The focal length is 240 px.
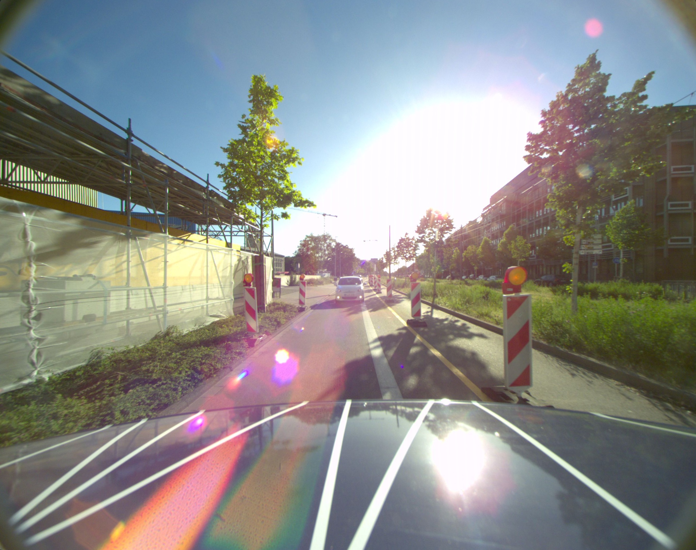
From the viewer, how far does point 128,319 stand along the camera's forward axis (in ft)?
14.0

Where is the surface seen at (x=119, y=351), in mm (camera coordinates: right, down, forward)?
(-3833, 1220, 4066)

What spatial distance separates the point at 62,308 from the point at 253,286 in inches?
211

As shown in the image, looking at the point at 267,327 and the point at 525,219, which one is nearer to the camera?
the point at 267,327

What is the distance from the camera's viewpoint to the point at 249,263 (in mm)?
8592

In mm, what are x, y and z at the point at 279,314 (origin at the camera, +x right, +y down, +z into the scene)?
(-2551, 1347, 8954)

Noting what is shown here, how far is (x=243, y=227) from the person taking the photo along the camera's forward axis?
9.75 meters

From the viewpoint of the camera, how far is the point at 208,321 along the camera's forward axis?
6.28m

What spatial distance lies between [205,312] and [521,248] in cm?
2888

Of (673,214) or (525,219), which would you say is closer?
(673,214)

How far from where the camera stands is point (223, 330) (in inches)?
238

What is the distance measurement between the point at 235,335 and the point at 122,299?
7.41ft

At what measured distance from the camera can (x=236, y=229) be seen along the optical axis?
32.0ft

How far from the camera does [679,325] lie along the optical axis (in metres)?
3.73

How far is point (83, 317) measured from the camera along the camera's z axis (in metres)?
3.44

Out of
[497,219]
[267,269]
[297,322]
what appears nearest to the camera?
[297,322]

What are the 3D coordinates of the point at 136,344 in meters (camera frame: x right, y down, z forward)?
(-3.85, 1.20, 4.41)

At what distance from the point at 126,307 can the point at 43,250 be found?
2.94 metres

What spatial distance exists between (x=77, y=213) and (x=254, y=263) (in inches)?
166

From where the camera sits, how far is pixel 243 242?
9.83 metres

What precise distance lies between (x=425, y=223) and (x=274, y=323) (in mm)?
11551

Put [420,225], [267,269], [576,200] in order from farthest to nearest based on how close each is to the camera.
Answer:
1. [420,225]
2. [267,269]
3. [576,200]

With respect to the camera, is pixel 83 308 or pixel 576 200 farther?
pixel 576 200
